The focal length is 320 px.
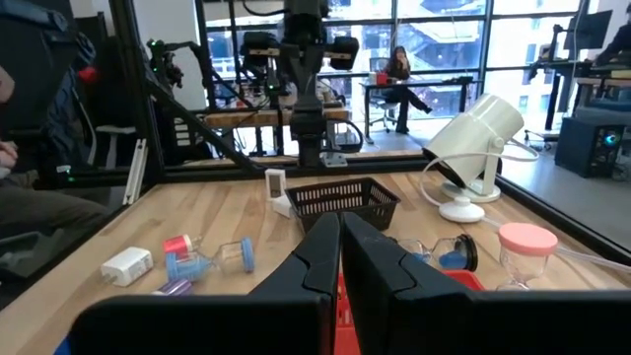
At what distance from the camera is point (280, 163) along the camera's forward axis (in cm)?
79.5

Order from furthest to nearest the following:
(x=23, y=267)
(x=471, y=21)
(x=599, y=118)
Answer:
(x=471, y=21)
(x=599, y=118)
(x=23, y=267)

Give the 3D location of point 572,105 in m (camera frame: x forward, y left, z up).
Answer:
(3.279, -2.671, 0.721)

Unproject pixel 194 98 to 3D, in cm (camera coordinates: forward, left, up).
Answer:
(220.9, 82.2, 53.0)

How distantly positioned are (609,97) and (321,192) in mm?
3781

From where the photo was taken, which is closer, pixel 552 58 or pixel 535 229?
pixel 535 229

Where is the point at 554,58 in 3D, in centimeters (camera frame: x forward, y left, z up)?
(327.8, -248.6, 119.9)

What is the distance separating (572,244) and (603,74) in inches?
140.05

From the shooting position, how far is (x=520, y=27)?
386.0 centimetres

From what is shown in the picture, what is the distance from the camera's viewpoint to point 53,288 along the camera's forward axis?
39.3cm

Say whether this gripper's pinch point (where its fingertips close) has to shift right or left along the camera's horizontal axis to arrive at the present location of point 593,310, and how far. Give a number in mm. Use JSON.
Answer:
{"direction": "right", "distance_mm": 20}

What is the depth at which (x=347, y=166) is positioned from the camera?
74.1cm

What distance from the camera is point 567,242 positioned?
43.9cm

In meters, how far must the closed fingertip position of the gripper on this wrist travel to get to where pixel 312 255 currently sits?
0.038

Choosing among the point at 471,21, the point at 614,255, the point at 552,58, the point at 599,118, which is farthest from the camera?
the point at 471,21

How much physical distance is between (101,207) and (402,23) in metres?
4.145

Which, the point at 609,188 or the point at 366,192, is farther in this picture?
the point at 609,188

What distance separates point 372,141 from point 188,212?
3138mm

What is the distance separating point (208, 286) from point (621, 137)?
3.616 meters

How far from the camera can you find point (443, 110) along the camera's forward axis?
388.9 cm

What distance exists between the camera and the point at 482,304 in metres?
0.035

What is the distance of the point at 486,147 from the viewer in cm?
53.7

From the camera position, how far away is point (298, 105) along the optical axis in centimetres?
68.8

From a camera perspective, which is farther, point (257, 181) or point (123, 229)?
point (257, 181)

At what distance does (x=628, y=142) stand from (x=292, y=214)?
137.71 inches

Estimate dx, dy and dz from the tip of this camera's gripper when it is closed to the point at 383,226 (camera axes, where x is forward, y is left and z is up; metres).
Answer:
(0.369, -0.092, -0.058)

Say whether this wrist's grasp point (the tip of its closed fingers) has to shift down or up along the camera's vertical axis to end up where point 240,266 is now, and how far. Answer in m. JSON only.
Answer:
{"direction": "down", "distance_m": 0.102}
